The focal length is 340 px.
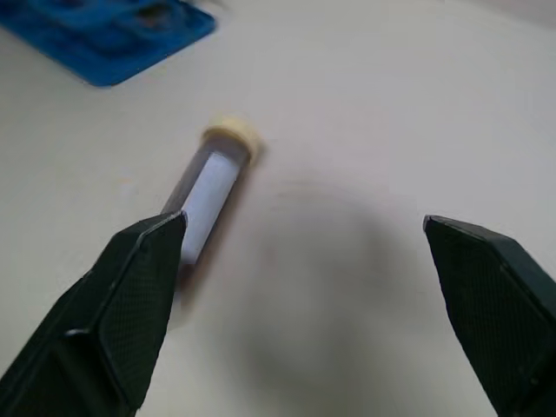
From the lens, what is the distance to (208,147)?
0.610 ft

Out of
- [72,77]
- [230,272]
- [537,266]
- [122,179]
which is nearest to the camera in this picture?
[537,266]

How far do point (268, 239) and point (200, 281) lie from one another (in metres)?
0.040

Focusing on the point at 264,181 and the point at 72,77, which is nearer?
the point at 264,181

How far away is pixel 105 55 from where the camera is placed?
0.261m

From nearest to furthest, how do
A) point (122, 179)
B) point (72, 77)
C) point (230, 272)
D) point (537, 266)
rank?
point (537, 266) < point (230, 272) < point (122, 179) < point (72, 77)

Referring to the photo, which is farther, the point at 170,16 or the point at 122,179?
the point at 170,16

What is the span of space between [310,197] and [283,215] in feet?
0.064

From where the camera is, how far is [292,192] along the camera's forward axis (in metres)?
0.199

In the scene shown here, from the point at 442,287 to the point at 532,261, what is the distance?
0.088 feet

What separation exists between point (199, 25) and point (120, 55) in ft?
0.255

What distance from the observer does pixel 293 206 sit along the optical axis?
0.632 ft

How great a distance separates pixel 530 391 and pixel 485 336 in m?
0.013

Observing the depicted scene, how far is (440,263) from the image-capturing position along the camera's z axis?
0.092m

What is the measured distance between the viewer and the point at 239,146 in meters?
0.190

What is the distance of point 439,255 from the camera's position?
92 mm

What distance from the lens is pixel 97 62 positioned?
0.840ft

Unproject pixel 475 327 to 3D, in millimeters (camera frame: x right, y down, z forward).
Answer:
(45, 26, 75)

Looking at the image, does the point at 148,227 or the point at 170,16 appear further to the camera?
the point at 170,16

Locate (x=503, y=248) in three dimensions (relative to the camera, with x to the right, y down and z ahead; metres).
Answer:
(0.048, 0.008, 0.071)

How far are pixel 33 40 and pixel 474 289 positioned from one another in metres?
0.329

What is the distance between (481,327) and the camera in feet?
0.239

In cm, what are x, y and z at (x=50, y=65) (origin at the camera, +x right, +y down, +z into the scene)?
(-16.8, -10.7, 25.7)
